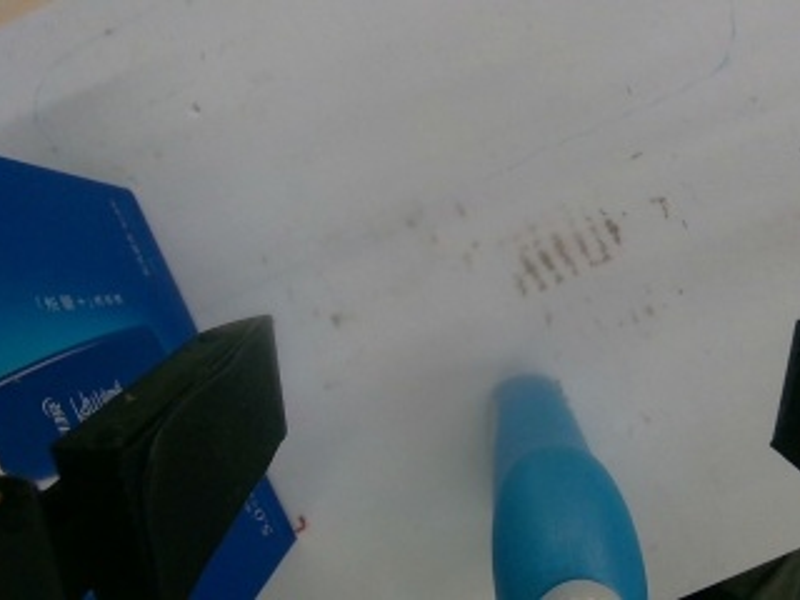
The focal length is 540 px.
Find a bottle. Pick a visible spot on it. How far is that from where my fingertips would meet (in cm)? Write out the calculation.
Where the fingertips would meet: at (519, 336), depth ≈ 11.4 cm
Bottle: at (561, 501), depth ≈ 19.2 cm
Forward = object depth - fingertip depth = 19.2 - 11.4 = 7.8 cm
Right of the fingertips ≈ 2.2 cm
Down from the fingertips ≈ 6.4 cm
Total distance = √(forward² + right² + down²) = √(7.8² + 2.2² + 6.4²) = 10.3 cm
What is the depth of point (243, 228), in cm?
33.7
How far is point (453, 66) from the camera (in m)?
0.329
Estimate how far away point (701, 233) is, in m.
0.336
